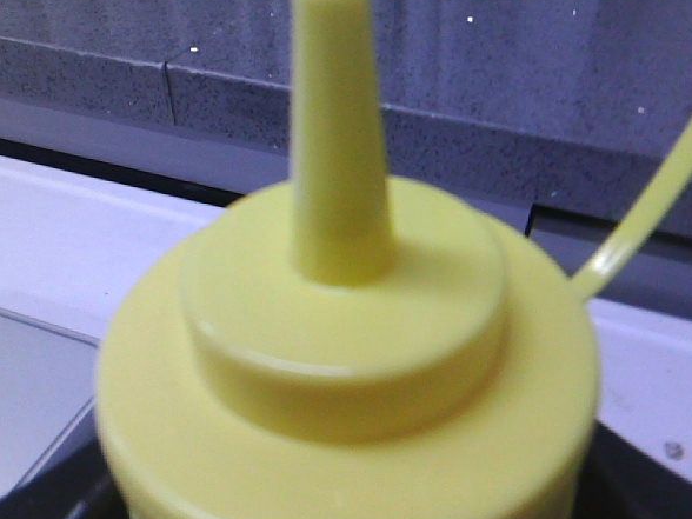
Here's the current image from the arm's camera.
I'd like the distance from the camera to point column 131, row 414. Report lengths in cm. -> roughly 6.2 centimeters
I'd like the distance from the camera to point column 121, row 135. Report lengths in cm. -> roughly 40.8 centimeters
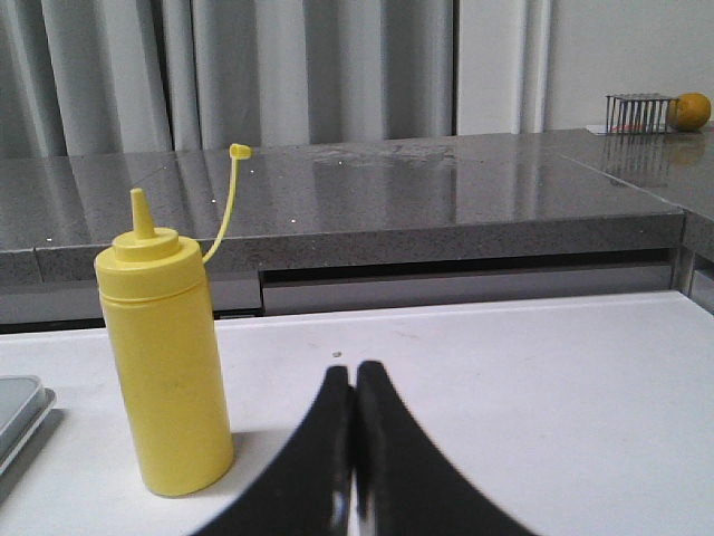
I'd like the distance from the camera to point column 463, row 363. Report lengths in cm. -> roughly 49.9 centimeters
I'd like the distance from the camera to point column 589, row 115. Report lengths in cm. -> roughly 114.9 centimeters
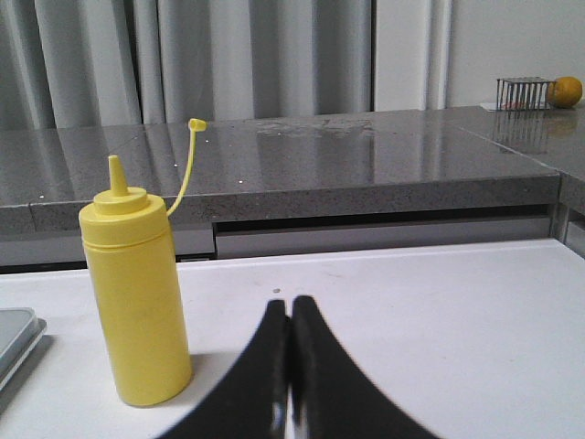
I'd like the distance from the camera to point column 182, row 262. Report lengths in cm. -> roughly 62.0 centimeters
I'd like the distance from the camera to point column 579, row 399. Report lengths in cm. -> roughly 34.9 centimeters
